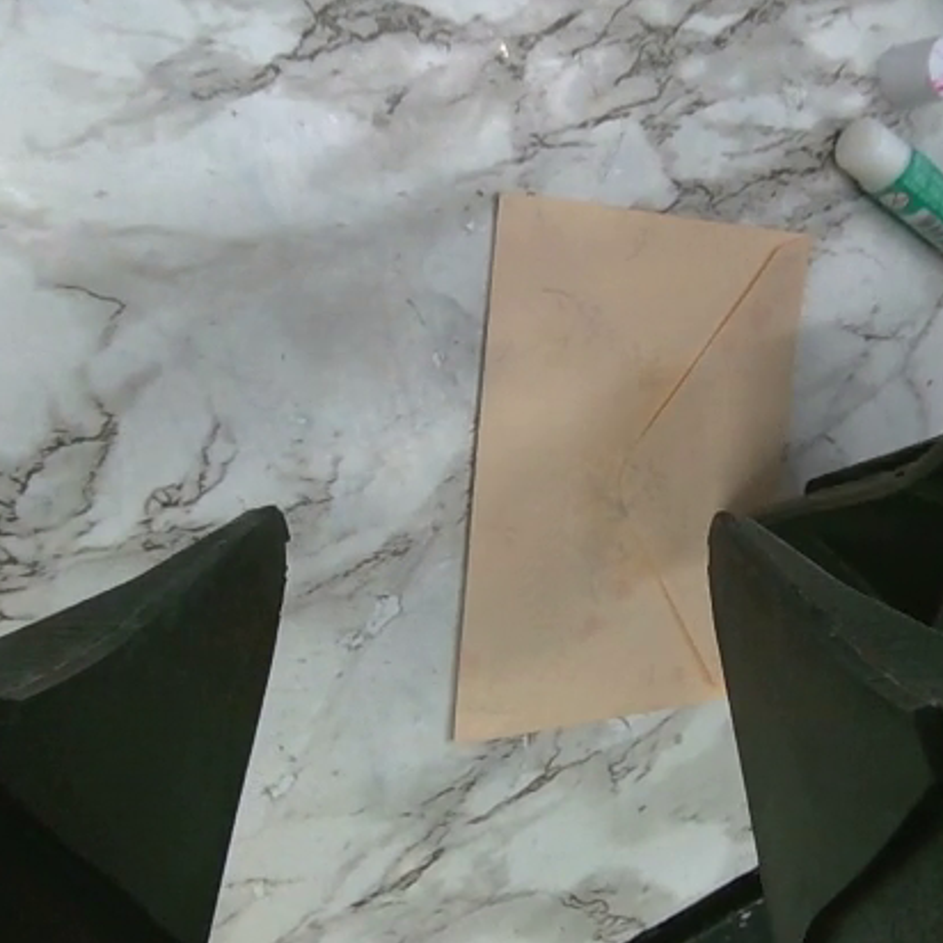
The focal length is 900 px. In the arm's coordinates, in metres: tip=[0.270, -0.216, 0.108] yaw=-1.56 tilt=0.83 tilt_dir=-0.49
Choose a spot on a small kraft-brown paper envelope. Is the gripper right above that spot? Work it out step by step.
Small kraft-brown paper envelope: at (644, 328)
Spot straight below the gripper: (336, 435)
Gap right in the image ≈ 0.095 m
Gap up in the image ≈ 0.025 m
Image right, in the arm's axes = (cos(yaw), sin(yaw)) = (cos(-1.56), sin(-1.56)) = (0.011, -1.000)
Image up, in the arm's axes = (-sin(yaw), cos(yaw)) = (1.000, 0.011)
Move = gap right × image right + gap up × image up = 0.095 × (0.011, -1.000) + 0.025 × (1.000, 0.011) = (0.026, -0.095) m
Goal = tip + move = (0.270, -0.216) + (0.026, -0.095) = (0.296, -0.311) m
Distance to move = √(0.026² + (-0.095)²) = 0.098 m
Lined up (within 0.02 m)? 0.098 ≥ 0.02, so no
